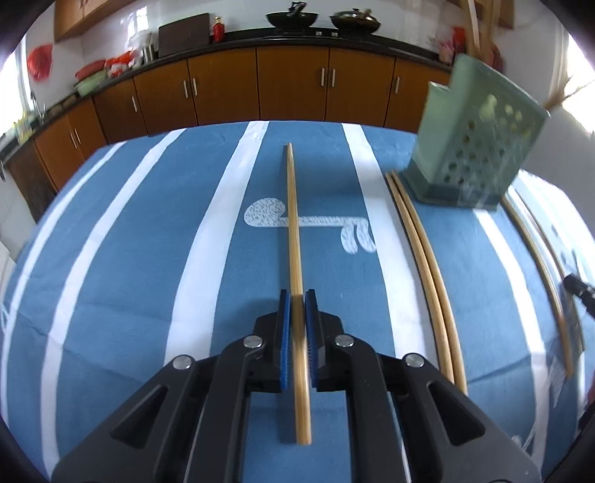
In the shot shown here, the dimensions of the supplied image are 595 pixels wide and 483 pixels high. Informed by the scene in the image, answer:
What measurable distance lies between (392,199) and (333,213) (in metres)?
0.063

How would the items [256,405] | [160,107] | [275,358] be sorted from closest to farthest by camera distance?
[275,358] < [256,405] < [160,107]

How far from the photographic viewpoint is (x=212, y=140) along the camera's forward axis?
262mm

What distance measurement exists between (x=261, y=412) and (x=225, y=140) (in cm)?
28.4

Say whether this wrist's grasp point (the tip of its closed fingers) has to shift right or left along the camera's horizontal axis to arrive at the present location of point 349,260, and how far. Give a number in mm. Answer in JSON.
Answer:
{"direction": "right", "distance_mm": 35}

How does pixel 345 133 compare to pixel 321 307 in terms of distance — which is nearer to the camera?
pixel 321 307

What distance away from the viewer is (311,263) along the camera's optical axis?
14.9 centimetres

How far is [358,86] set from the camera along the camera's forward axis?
3.386ft

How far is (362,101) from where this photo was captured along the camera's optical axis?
3.634ft

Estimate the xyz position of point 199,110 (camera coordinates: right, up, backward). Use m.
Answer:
(-0.572, 0.772, -1.086)

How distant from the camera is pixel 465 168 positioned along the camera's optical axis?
158 mm

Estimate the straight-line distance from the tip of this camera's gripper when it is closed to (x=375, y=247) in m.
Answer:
0.070

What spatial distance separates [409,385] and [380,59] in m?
1.402

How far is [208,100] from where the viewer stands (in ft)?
3.427

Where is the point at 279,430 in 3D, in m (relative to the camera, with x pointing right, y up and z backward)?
(-0.009, -0.093, -0.085)

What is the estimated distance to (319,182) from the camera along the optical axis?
0.667 feet

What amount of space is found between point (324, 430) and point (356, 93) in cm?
139.9

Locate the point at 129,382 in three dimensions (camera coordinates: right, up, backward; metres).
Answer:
(-0.100, -0.084, -0.089)

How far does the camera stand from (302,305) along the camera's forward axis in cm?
12.4

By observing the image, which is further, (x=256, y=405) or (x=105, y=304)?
(x=105, y=304)

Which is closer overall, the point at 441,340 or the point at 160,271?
the point at 441,340

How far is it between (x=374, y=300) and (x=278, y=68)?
1264mm

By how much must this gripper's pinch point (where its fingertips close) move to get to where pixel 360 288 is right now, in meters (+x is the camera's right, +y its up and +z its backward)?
(0.040, 0.006, -0.007)

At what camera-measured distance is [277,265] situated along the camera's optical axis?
147 mm

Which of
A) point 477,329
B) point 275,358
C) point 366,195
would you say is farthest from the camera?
point 366,195

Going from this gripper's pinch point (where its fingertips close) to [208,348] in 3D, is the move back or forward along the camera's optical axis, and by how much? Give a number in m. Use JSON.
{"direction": "back", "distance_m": 0.020}

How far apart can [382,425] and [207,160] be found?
26.3cm
